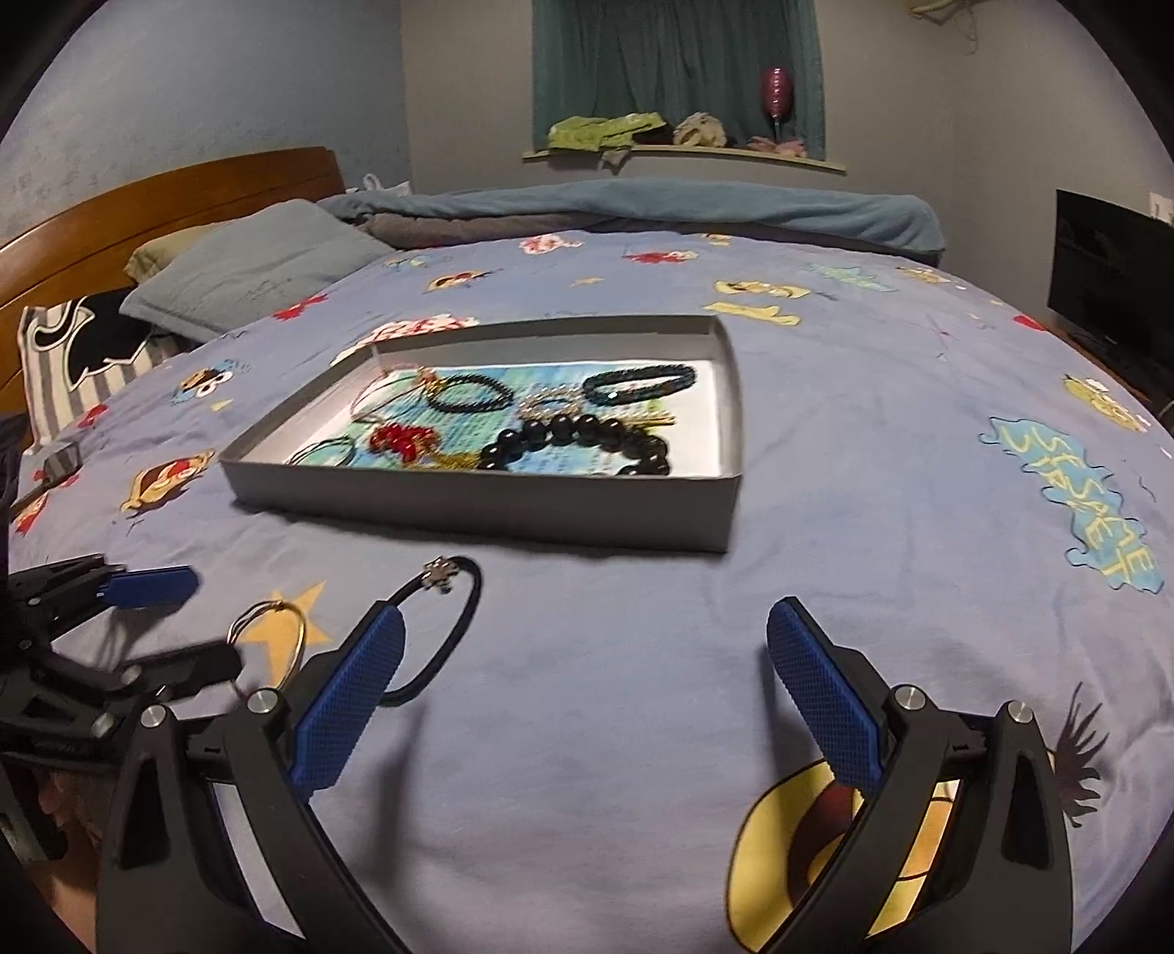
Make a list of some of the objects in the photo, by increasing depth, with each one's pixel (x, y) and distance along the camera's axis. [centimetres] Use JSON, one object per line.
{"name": "gray box", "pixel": [673, 513], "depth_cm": 15.5}
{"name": "black hair tie", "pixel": [438, 574], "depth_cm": 16.7}
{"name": "black bead bracelet", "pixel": [649, 452], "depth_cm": 20.9}
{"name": "red bead bracelet", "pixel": [406, 441], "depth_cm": 25.6}
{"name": "black hair tie", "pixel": [504, 397], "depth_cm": 28.7}
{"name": "black bead bracelet", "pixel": [599, 389], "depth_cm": 29.0}
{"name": "blue pillow", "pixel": [244, 271], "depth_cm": 69.6}
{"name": "blue blanket", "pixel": [908, 224], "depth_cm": 79.4}
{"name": "green cloth", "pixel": [580, 133], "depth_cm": 172.5}

